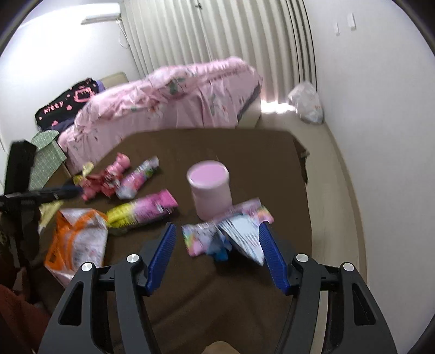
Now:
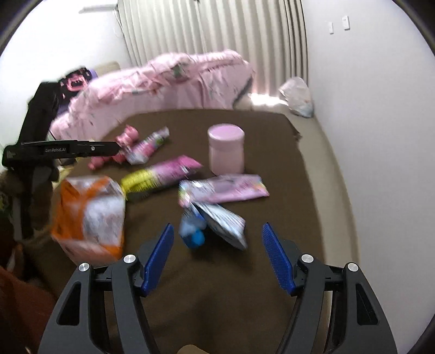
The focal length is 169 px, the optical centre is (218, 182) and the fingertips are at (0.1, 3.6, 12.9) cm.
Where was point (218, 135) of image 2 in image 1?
[197, 179]
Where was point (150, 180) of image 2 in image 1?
[128, 217]
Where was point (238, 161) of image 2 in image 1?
[226, 202]
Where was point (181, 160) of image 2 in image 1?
[162, 197]
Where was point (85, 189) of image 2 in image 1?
[74, 221]
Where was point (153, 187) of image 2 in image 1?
[130, 224]
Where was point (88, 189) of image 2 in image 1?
[77, 221]
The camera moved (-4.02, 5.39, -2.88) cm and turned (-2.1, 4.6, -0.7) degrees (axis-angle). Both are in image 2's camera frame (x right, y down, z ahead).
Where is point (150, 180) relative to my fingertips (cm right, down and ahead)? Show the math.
Same point in image 1: (128, 217)
Lens distortion: too large to triangulate
Depth by eye ~ 23.4 cm
Right of the camera ~ -9.9 cm
Down from the camera ~ -0.4 cm
Offset = (right, down, depth) - fingertips = (-9.9, -0.4, 23.4) - (0.1, 3.6, 12.9) = (-10.0, -4.0, 10.5) cm
Between the fingers? no
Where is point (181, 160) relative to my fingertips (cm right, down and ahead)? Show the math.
Same point in image 1: (162, 197)
Lens distortion: small
Without the rotation = (162, 197) rotated by (2.1, -4.6, 0.7) degrees = (147, 190)
Shift in x = 147 - 181 = -34 px
Pixels from centre = 147 - 218 = -71 px
Depth = (focal length * move right - pixels from centre * move ahead) / shift = (169 * (-4.02) - (-71) * (-2.88)) / (-34) = (-679.38 - 204.48) / (-34) = -883.86 / (-34) = 26.0 cm
Right of the camera = (x - centre x) * depth / focal length = (181 - 218) * 26.0 / 169 = -5.7 cm
Down from the camera = (y - centre y) * depth / focal length = (160 - 182) * 26.0 / 169 = -3.4 cm
Offset = (right, down, depth) - fingertips = (-5.7, -3.4, 26.0) - (0.1, 3.6, 12.9) = (-5.8, -7.0, 13.1) cm
Between the fingers? no
